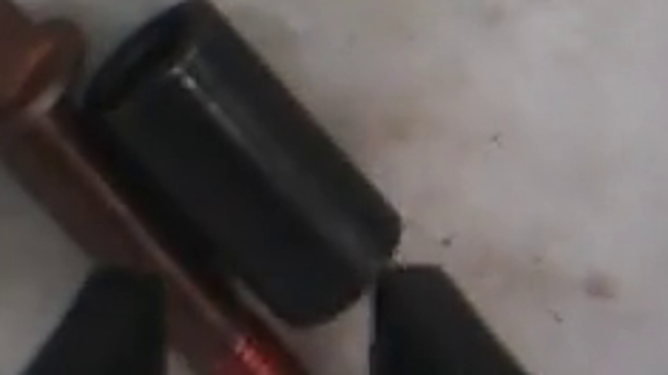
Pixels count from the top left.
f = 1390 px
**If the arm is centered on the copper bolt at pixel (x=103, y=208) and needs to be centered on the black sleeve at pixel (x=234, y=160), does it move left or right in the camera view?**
Right.

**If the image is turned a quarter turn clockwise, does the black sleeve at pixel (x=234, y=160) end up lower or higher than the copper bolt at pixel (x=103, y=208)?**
Lower.

